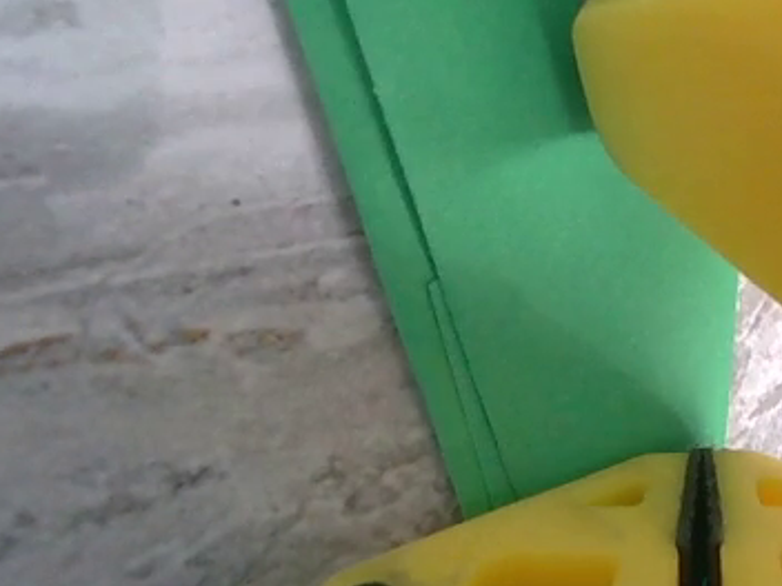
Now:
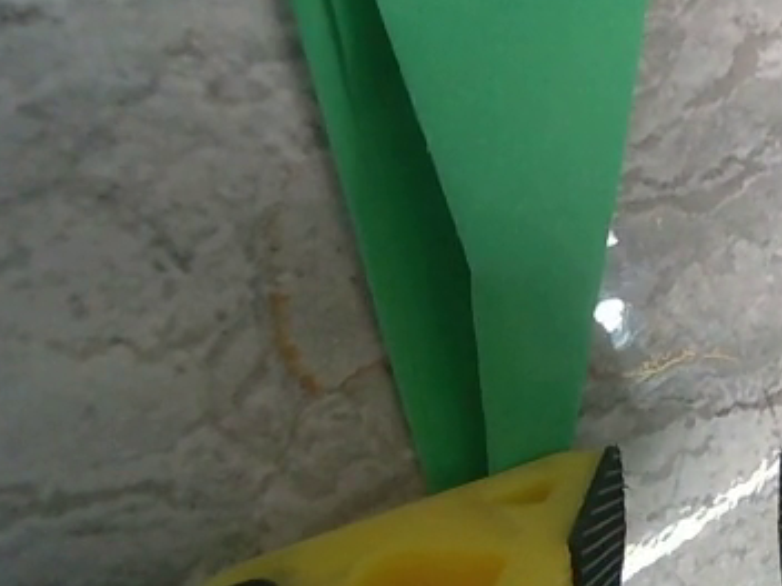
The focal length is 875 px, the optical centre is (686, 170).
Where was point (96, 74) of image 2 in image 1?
[253, 514]
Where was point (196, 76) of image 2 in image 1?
[337, 495]
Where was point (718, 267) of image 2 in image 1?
hidden
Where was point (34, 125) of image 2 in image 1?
[199, 573]
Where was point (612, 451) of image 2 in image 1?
on the gripper
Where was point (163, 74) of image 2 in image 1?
[309, 500]
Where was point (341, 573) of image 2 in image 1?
on the gripper
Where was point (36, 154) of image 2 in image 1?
out of view
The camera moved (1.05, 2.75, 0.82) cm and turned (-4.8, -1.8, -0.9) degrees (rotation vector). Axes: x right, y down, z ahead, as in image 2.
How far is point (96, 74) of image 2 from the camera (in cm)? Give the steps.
Same point in image 1: (253, 514)
Lens distortion: too large to triangulate
Estimated depth: about 6.2 cm
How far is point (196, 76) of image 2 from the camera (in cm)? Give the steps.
Same point in image 1: (337, 495)
Lens distortion: small
With the camera's turn undone = (337, 495) rotated by (4.8, 1.8, 0.9) degrees = (373, 406)
Shift in y = 406 - 76 = 330 px
Pixels from centre = 406 - 170 = 236 px
Depth = (focal length * move down - pixels from centre * move ahead) / shift = (875 * 2.75 - 236 * 0.82) / 330 = (2406.25 - 193.52) / 330 = 2212.73 / 330 = 6.7 cm
